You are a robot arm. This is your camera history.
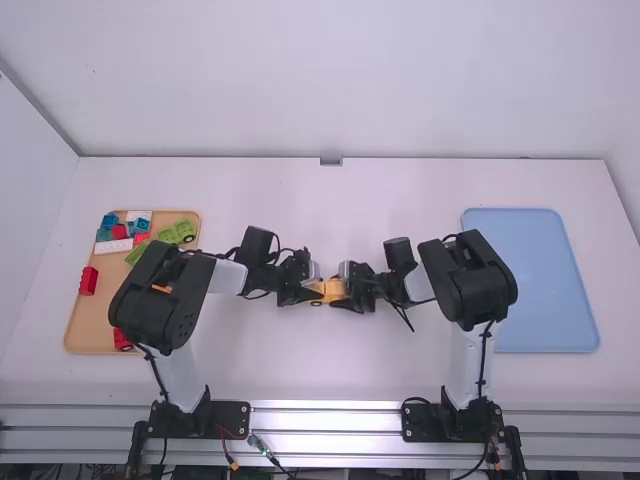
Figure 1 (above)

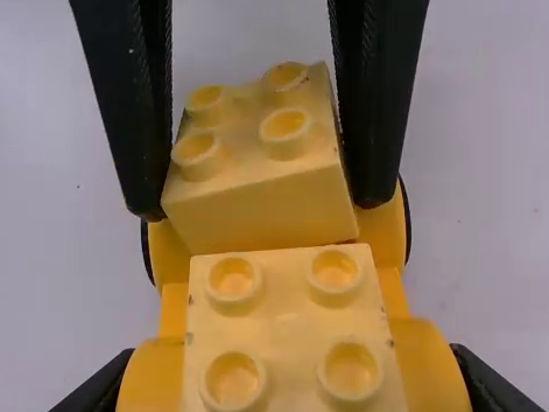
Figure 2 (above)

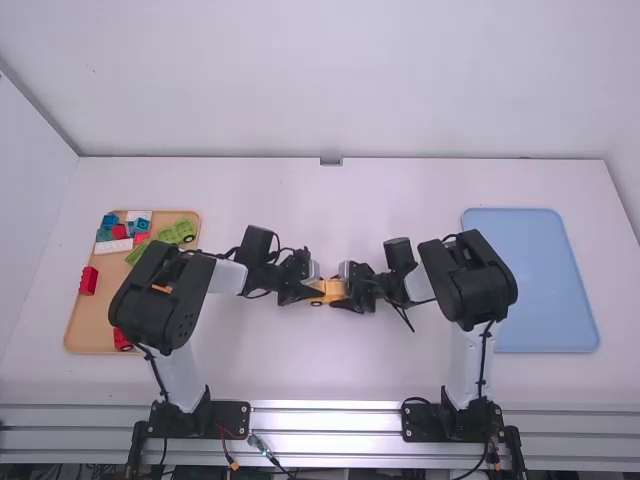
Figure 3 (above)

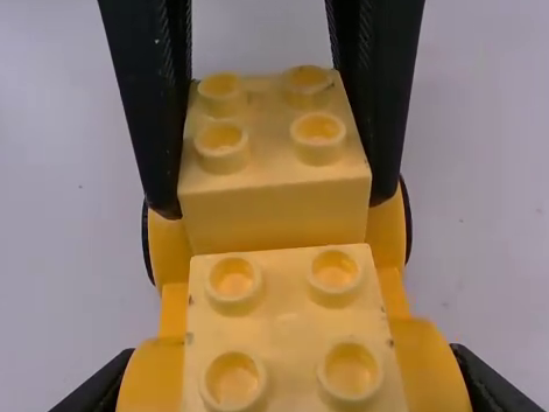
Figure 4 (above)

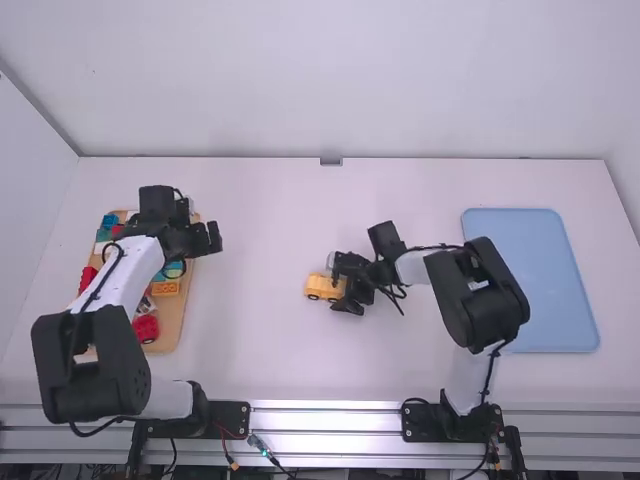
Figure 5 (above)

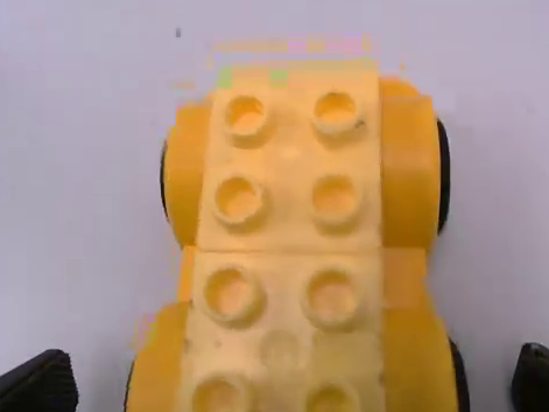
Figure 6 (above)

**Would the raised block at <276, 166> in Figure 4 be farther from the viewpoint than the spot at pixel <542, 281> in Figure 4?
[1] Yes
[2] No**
[2] No

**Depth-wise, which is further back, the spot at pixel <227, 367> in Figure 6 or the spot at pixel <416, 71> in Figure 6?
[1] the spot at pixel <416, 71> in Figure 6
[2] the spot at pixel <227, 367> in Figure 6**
[1] the spot at pixel <416, 71> in Figure 6

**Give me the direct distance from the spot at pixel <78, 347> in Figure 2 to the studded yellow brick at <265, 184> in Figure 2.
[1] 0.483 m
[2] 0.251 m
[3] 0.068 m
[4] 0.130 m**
[3] 0.068 m

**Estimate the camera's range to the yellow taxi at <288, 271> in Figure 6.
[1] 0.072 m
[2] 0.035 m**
[1] 0.072 m

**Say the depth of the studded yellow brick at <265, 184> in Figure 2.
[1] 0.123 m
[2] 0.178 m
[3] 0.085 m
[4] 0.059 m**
[3] 0.085 m

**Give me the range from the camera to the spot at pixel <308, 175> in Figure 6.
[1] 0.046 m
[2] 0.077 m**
[2] 0.077 m

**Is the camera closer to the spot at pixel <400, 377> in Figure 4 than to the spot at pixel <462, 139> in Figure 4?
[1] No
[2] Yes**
[2] Yes

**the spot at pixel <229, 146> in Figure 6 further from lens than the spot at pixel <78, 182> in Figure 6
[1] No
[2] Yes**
[1] No

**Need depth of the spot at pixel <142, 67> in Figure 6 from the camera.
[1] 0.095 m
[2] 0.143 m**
[2] 0.143 m

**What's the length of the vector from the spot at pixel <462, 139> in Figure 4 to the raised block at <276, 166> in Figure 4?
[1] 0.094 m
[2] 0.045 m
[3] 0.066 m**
[1] 0.094 m

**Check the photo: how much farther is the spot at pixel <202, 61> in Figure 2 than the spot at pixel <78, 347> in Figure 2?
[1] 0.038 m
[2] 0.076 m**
[2] 0.076 m

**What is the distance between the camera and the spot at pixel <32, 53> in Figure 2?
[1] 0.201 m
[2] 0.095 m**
[1] 0.201 m

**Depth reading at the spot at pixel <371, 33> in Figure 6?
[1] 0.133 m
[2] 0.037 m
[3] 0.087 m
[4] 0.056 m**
[1] 0.133 m

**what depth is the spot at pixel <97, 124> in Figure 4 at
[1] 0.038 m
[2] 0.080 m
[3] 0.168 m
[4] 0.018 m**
[3] 0.168 m

